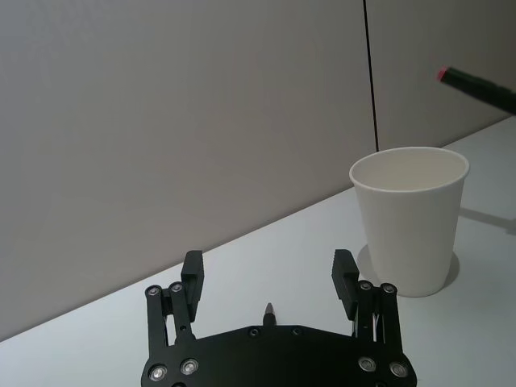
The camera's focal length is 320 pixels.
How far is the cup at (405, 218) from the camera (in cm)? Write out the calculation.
True size ≈ 7.6 cm
Edge pixels: (360, 210), (455, 228)
Apparent size = √((455 − 360)² + (228 − 210)²) = 97 px
Distance = focal length × true size ÷ apparent size = 320 × 7.6 ÷ 97 = 25.1 cm
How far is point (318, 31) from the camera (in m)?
0.396
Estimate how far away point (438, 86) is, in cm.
50.2
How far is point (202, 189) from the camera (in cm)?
40.6
